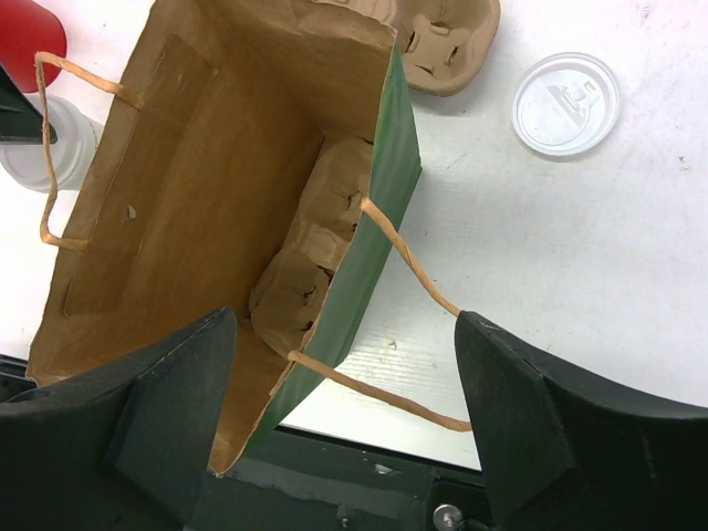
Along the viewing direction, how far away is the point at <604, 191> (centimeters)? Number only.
40.1
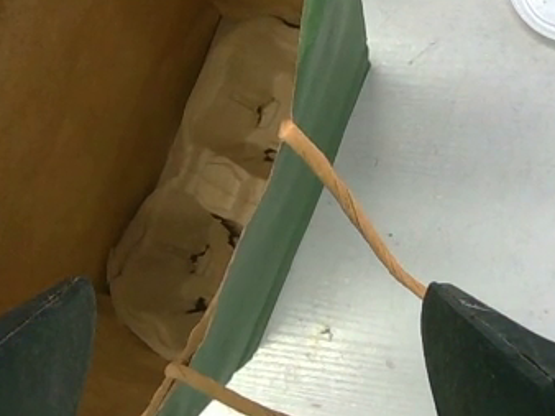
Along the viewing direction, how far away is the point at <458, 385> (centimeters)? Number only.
12.0
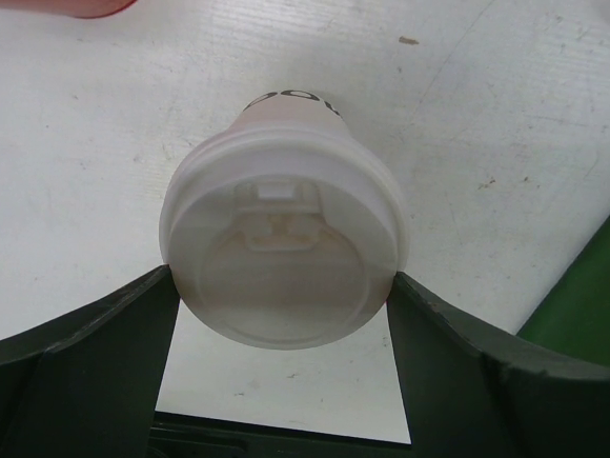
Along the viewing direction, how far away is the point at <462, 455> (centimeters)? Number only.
8.0
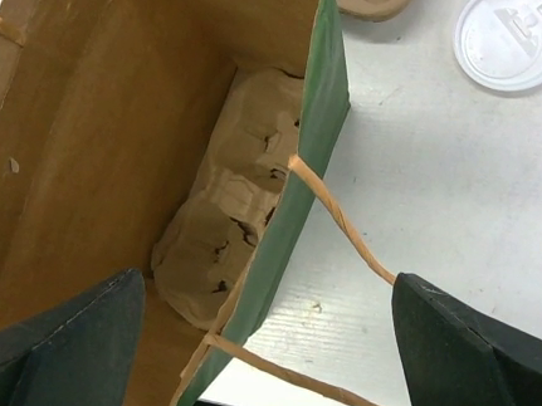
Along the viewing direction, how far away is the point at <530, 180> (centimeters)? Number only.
40.3
